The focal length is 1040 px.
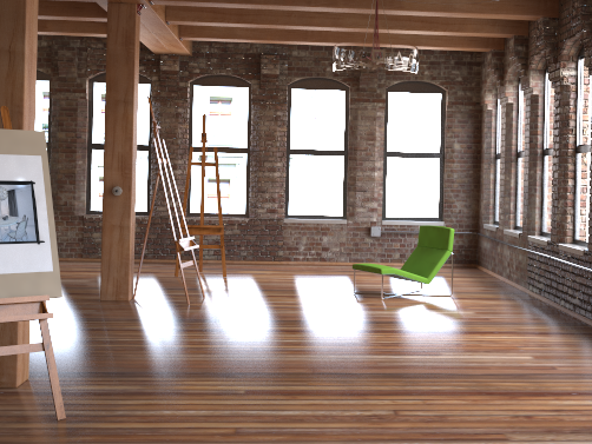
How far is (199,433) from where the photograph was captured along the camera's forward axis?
18.1 ft

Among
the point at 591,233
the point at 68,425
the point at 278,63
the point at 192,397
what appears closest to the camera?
the point at 68,425

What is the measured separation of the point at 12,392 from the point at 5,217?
49.7 inches

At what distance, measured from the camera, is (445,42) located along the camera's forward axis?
13869 mm

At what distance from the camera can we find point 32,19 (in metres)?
6.72

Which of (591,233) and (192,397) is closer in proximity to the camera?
(192,397)

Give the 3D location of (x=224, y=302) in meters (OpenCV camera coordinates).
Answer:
(-0.73, 0.83, 11.12)

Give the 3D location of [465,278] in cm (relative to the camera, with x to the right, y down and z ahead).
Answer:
(229, 77, 1407)

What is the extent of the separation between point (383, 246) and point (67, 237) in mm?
4681

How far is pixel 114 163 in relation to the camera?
11009 millimetres

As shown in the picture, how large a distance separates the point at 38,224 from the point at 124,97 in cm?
519

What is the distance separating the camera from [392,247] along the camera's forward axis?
52.2 feet

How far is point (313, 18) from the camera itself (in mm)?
12396

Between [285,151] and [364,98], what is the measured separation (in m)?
1.44

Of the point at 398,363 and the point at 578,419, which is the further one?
the point at 398,363

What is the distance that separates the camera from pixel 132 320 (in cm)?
966

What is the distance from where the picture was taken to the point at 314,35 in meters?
13.9

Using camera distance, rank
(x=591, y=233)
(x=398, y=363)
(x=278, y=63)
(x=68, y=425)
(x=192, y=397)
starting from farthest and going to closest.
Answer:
1. (x=278, y=63)
2. (x=591, y=233)
3. (x=398, y=363)
4. (x=192, y=397)
5. (x=68, y=425)

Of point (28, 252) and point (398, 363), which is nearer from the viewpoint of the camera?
point (28, 252)

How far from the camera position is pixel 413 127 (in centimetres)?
1600

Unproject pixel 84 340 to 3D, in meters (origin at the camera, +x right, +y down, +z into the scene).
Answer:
(-1.65, 0.93, 8.51)

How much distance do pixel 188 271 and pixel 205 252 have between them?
4.66 feet

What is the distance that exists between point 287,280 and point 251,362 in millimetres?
5810
